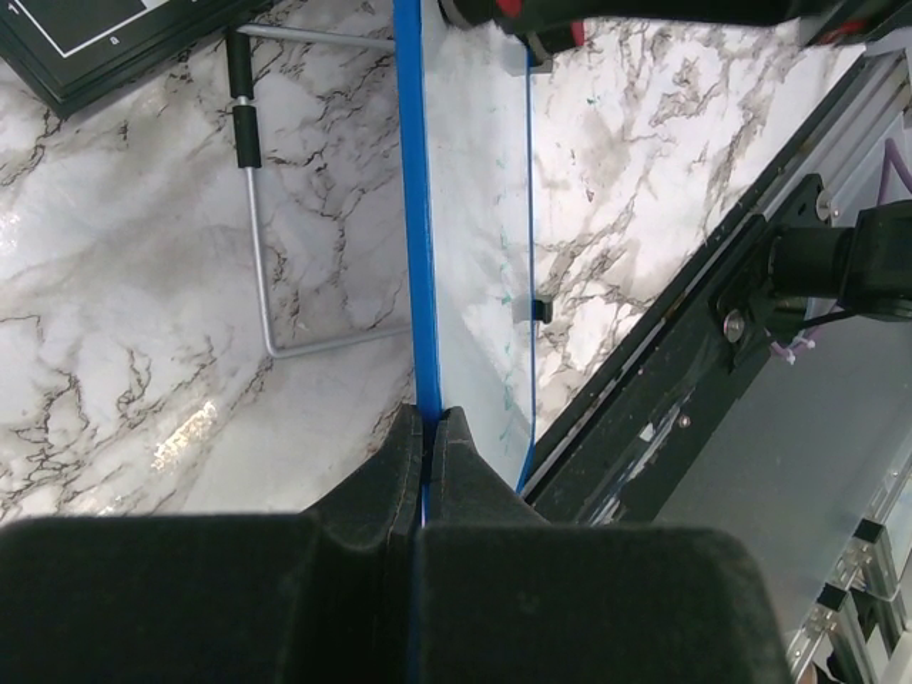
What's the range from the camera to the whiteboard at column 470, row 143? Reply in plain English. In camera coordinates, the whiteboard has a depth of 6.7 in.
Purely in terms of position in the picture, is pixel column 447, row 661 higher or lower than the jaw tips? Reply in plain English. In the picture, pixel column 447, row 661 appears lower than the jaw tips.
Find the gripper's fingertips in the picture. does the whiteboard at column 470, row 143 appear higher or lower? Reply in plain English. In the picture, the whiteboard at column 470, row 143 appears higher than the gripper's fingertips.
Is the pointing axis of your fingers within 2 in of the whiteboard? Yes
